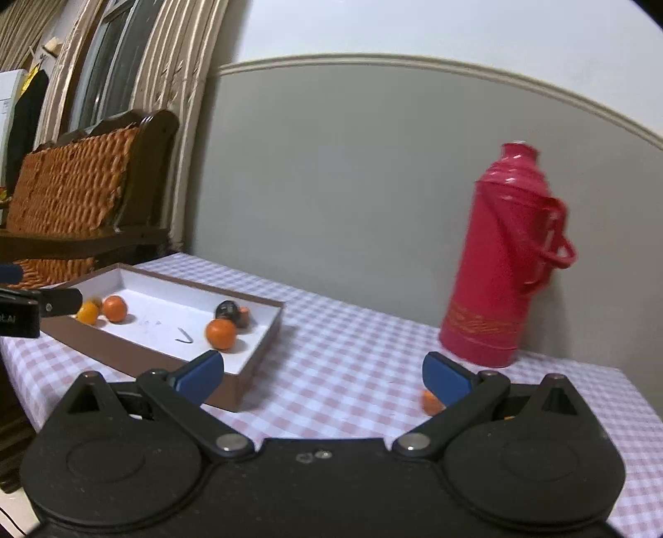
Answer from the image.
Q: Say the depth of the wicker-backed wooden bench. Answer in millimetres. A rough figure will do.
A: 713 mm
Q: At which pixel can you see the dark fruit, and how far away, in millimetres?
A: (227,310), 418 mm
Q: Distance of the spot at pixel (99,143) relative to the red thermos at (503,255)? Answer in millimetres. A rough figure will do.
A: 1113 mm
